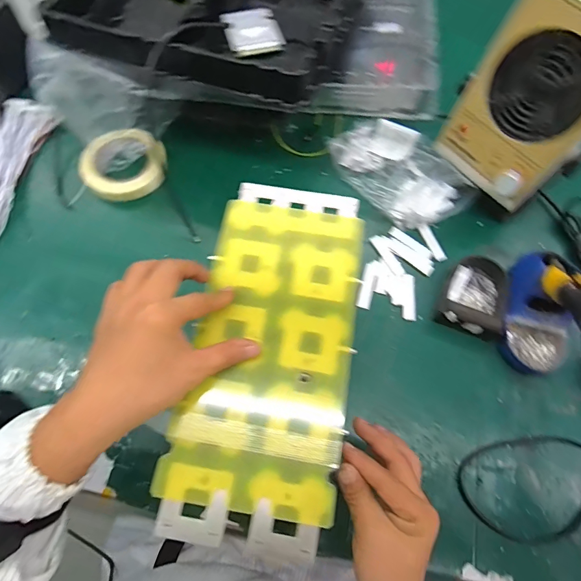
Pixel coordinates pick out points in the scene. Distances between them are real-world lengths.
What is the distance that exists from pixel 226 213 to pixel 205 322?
0.380ft

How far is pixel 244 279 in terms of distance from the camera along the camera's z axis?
0.366 meters

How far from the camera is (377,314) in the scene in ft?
1.649

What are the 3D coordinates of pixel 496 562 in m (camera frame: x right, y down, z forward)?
(0.213, 0.282, 0.401)

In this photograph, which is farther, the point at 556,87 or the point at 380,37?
the point at 380,37

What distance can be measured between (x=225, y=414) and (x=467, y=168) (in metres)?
0.451

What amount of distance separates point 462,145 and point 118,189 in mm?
479

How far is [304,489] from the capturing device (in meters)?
0.297

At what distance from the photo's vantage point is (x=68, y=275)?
0.514 m

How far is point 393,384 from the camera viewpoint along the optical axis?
473 mm

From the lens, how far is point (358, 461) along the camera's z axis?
0.328 metres

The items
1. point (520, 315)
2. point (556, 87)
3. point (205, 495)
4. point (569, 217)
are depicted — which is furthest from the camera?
point (569, 217)

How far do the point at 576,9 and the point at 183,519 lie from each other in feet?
1.835

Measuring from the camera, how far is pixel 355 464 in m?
0.328

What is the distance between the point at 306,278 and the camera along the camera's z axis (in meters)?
0.367

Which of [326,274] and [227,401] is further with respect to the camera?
[326,274]

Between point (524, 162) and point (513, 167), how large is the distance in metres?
0.015

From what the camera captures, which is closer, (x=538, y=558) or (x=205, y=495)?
(x=205, y=495)

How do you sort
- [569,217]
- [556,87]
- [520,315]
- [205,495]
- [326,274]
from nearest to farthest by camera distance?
[205,495] < [326,274] < [556,87] < [520,315] < [569,217]

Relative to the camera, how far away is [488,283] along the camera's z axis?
0.507 metres

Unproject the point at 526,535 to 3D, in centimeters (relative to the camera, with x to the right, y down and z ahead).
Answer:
(25.0, 25.9, 41.0)

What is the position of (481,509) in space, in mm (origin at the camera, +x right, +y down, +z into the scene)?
(207, 238, 420)

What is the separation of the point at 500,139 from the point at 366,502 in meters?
0.440
